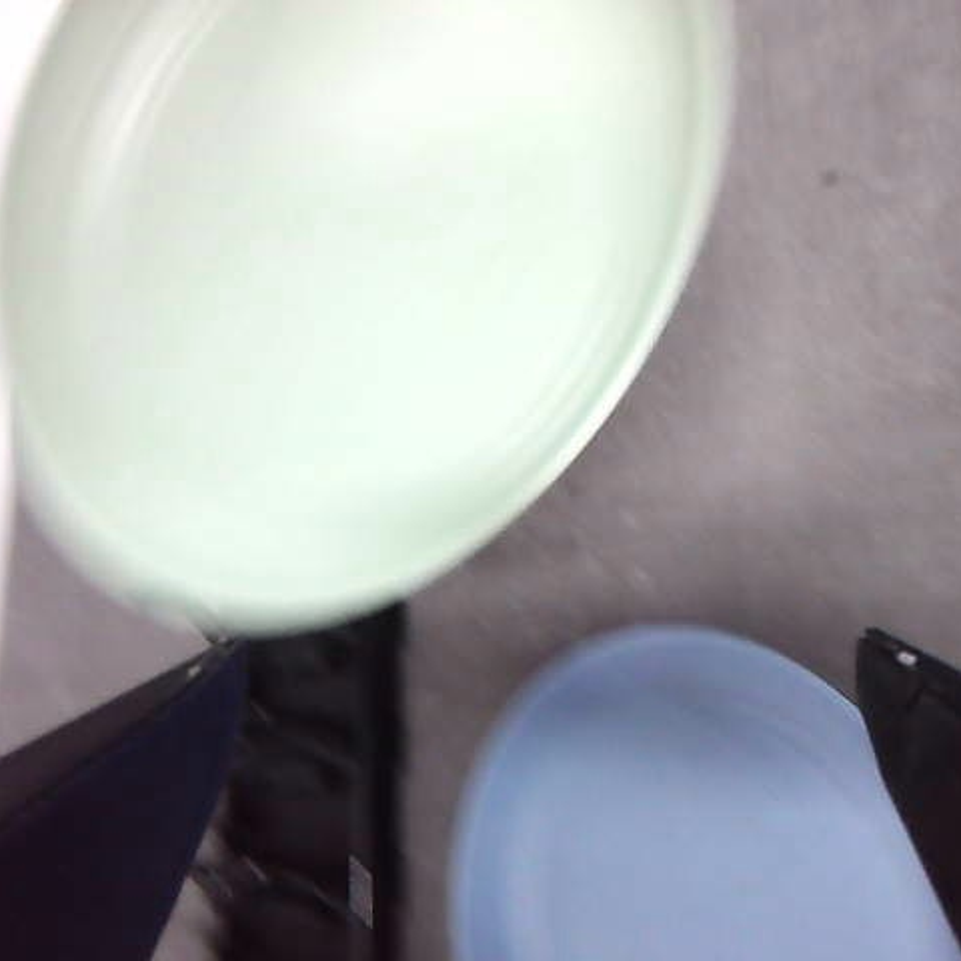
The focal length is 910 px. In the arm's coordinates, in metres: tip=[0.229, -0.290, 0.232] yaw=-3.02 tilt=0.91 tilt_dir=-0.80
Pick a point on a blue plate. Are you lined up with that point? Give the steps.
Blue plate: at (699, 821)
Where the gripper would land if it went straight down: (552, 665)
Gap right in the image ≈ -0.097 m (measured in the arm's xy plane; from this camera angle, the point appears right of the landing spot)
Gap up in the image ≈ -0.028 m
Image right, in the arm's axes = (cos(yaw), sin(yaw)) = (cos(-3.02), sin(-3.02)) = (-0.993, -0.121)
Image up, in the arm's axes = (-sin(yaw), cos(yaw)) = (0.121, -0.993)
Move = gap right * image right + gap up * image up = -0.097 * (-0.993, -0.121) + (-0.028) * (0.121, -0.993) = (0.093, 0.040) m
New position = tip + move = (0.229, -0.290) + (0.093, 0.040) = (0.322, -0.250) m
Distance to move = sqrt(0.093^2 + 0.040^2) = 0.101 m
Lined up (within 0.02 m)? 0.101 >= 0.02, so no
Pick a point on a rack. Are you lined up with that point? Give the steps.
Rack: at (321, 783)
Where the gripper would land if it went straight down: (552, 665)
Gap right in the image ≈ -0.008 m
Gap up in the image ≈ -0.016 m
Image right, in the arm's axes = (cos(yaw), sin(yaw)) = (cos(-3.02), sin(-3.02)) = (-0.993, -0.121)
Image up, in the arm's axes = (-sin(yaw), cos(yaw)) = (0.121, -0.993)
Move = gap right * image right + gap up * image up = -0.008 * (-0.993, -0.121) + (-0.016) * (0.121, -0.993) = (0.006, 0.017) m
New position = tip + move = (0.229, -0.290) + (0.006, 0.017) = (0.235, -0.273) m
Distance to move = sqrt(0.006^2 + 0.017^2) = 0.018 m
Lined up (within 0.02 m)? 0.018 < 0.02, so yes
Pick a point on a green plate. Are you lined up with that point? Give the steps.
Green plate: at (341, 301)
Where the gripper would land if it went straight down: (552, 665)
Gap right in the image ≈ -0.095 m
Gap up in the image ≈ 0.108 m
Image right, in the arm's axes = (cos(yaw), sin(yaw)) = (cos(-3.02), sin(-3.02)) = (-0.993, -0.121)
Image up, in the arm's axes = (-sin(yaw), cos(yaw)) = (0.121, -0.993)
Move = gap right * image right + gap up * image up = -0.095 * (-0.993, -0.121) + 0.108 * (0.121, -0.993) = (0.107, -0.096) m
New position = tip + move = (0.229, -0.290) + (0.107, -0.096) = (0.336, -0.386) m
Distance to move = sqrt(0.107^2 + (-0.096)^2) = 0.144 m
Lined up (within 0.02 m)? 0.144 >= 0.02, so no
